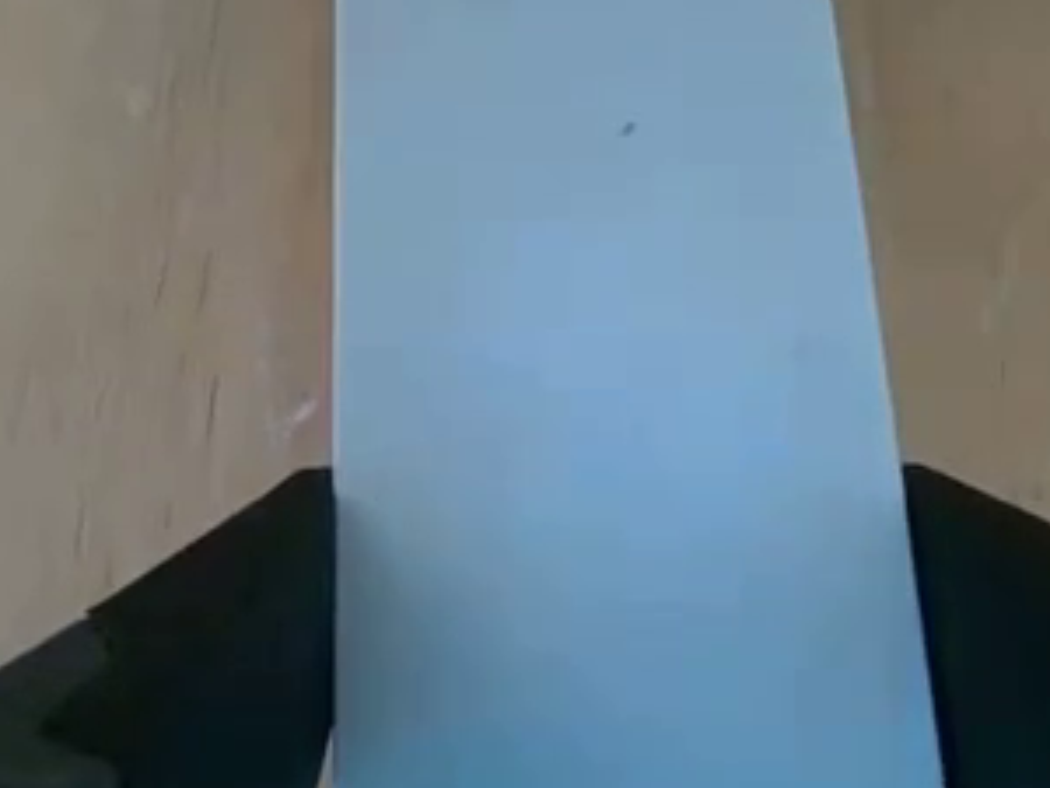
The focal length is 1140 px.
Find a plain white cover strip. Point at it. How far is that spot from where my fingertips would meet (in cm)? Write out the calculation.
Where the fingertips would meet: pixel (621, 544), depth ≈ 10.9 cm
Plain white cover strip: pixel (642, 779), depth ≈ 9.1 cm
Ahead = object depth - fingertip depth = 9.1 - 10.9 = -1.8 cm
Right of the fingertips ≈ 0.0 cm
Down from the fingertips ≈ 1.6 cm
Straight-line distance = √(ahead² + right² + down²) = √((-1.8)² + 0.0² + 1.6²) = 2.4 cm
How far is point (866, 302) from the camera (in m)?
0.104
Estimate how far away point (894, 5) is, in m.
0.174
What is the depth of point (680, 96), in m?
0.110
